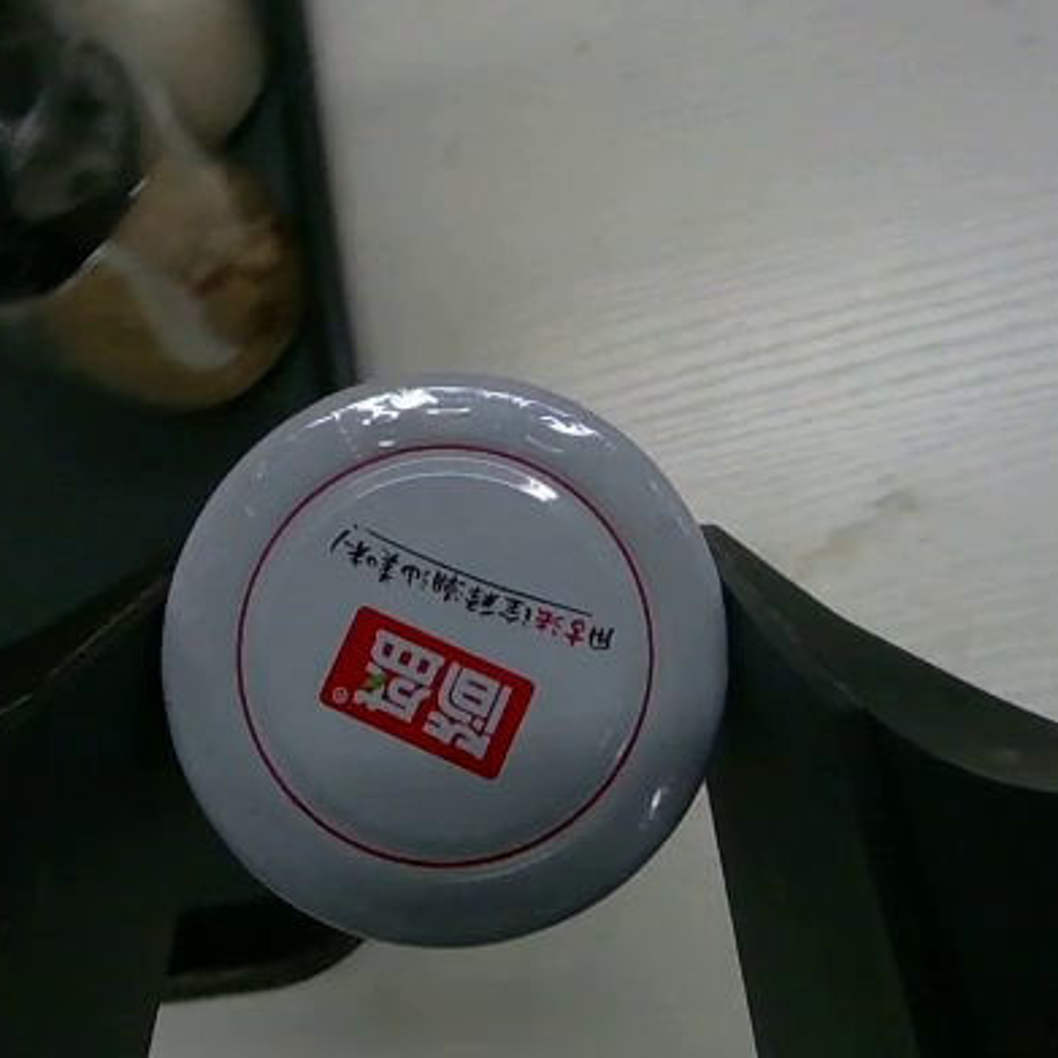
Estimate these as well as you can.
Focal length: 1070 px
From the lens, the red label is about 11.1 centimeters away.
The breadth of the red label is about 1.1 centimeters.
A ruler laid along the red label would read about 2.0 centimeters.
